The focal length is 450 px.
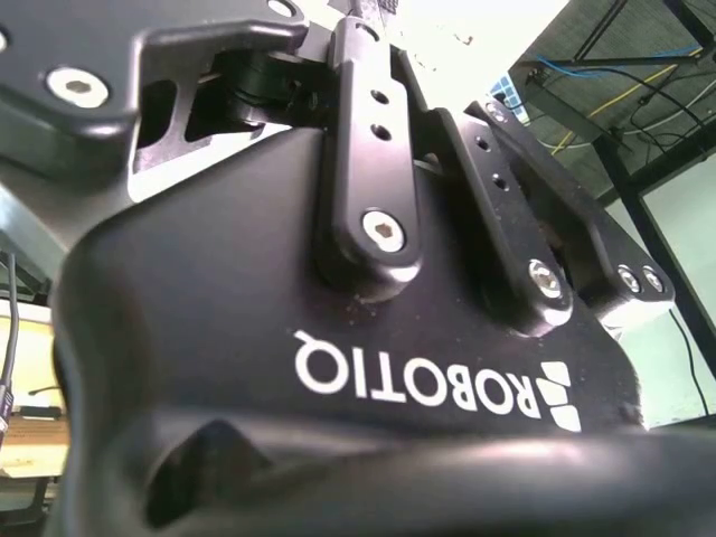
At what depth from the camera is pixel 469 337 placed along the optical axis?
0.079 m

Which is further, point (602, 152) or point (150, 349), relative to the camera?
point (602, 152)

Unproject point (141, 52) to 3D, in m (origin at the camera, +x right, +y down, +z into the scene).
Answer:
(-0.038, -0.038, 0.078)

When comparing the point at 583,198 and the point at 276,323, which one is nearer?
the point at 276,323

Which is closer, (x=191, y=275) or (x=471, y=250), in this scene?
(x=191, y=275)

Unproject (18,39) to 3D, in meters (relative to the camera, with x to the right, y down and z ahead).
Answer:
(-0.050, -0.034, 0.065)

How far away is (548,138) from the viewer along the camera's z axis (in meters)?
1.453

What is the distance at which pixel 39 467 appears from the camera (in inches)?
57.67

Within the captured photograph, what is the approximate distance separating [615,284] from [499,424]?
56 millimetres

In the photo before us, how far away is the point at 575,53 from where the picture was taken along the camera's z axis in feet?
3.820

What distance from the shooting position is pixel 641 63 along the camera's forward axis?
103.0cm

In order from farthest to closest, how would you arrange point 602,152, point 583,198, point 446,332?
point 602,152
point 583,198
point 446,332

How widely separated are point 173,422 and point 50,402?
1.536 meters

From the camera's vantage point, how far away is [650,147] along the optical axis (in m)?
1.487

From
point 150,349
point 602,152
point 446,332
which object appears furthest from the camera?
point 602,152

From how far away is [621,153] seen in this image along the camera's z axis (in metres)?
1.502

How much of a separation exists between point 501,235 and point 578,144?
1.610 metres

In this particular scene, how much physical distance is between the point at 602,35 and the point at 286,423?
1.408 meters

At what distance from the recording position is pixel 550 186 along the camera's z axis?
0.122 m

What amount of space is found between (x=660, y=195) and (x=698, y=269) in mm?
266

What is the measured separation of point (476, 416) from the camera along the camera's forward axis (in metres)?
0.069

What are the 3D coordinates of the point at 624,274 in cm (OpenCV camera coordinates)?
(6.6, 0.2, 10.8)

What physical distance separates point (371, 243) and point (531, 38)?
1.024ft
